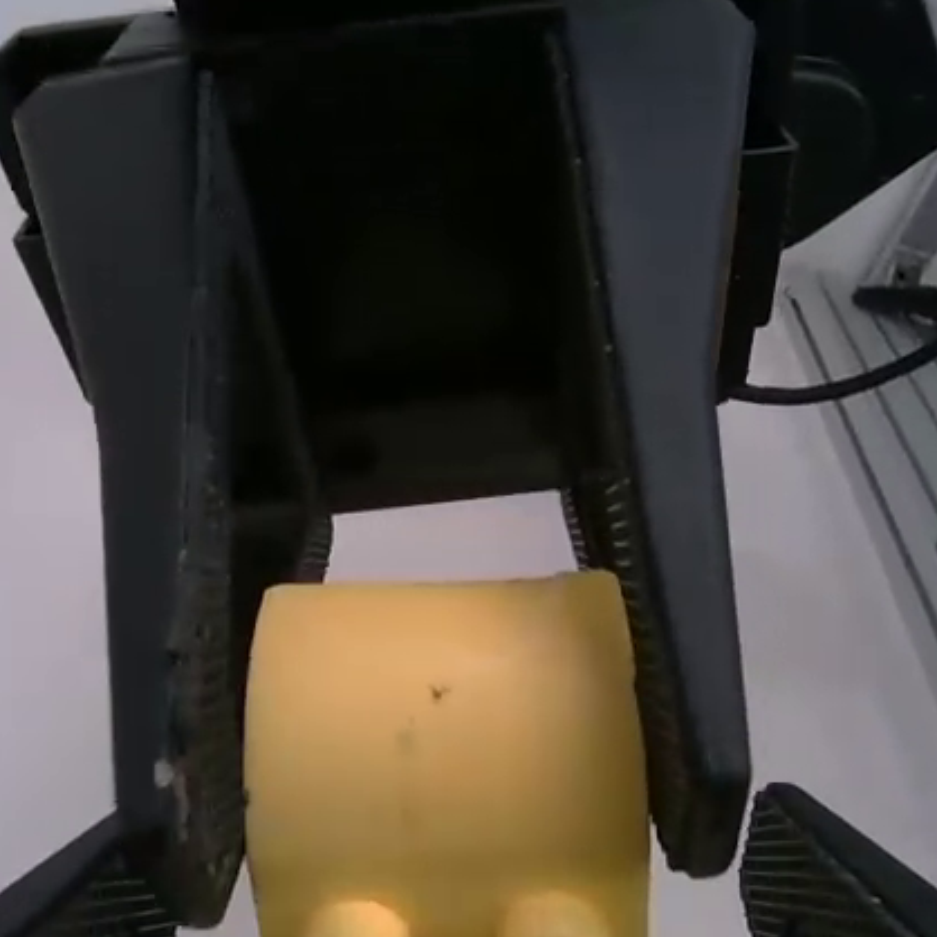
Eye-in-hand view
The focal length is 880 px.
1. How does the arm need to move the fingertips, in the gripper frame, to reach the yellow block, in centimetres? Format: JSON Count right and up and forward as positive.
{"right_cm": -0.1, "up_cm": 2.5, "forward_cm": -1.5}
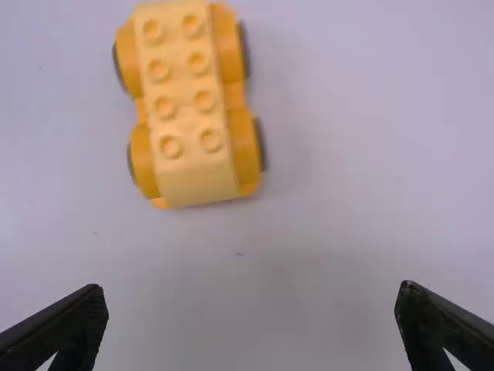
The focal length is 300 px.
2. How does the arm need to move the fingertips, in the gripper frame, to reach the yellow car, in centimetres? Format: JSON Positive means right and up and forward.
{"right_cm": -2.6, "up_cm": 5.0, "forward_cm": 5.7}
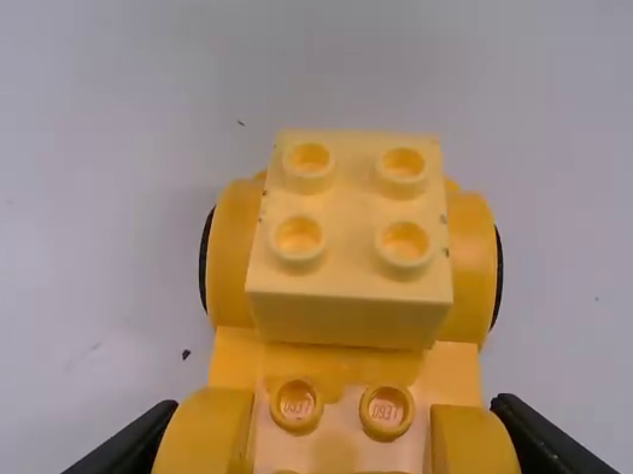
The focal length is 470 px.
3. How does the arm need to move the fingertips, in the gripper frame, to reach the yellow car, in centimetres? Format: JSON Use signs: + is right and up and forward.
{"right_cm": 2.3, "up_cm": 1.4, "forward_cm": 0.0}
